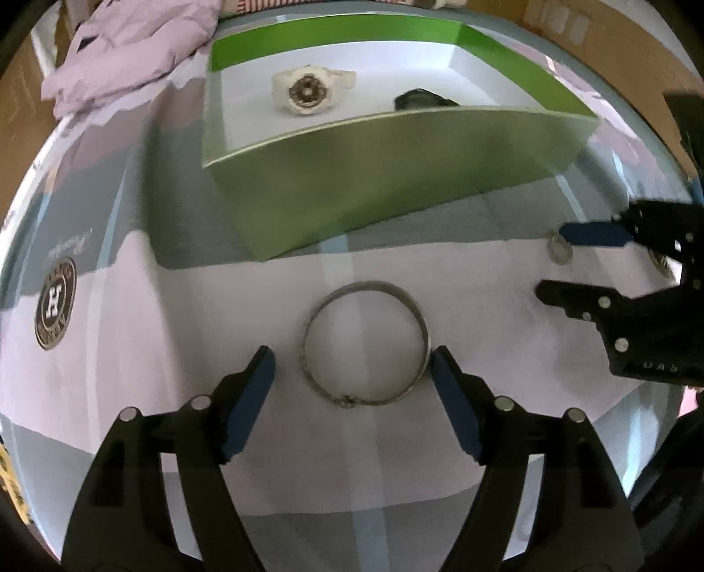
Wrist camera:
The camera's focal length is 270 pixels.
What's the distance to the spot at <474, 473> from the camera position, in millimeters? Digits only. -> 94
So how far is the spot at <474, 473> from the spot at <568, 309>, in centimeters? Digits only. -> 10.2
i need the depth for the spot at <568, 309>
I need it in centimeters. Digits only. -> 11.7
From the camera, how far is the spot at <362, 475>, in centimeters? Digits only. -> 9.6
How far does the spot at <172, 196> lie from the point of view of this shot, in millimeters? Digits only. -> 155
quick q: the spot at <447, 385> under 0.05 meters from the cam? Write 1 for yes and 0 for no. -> 0
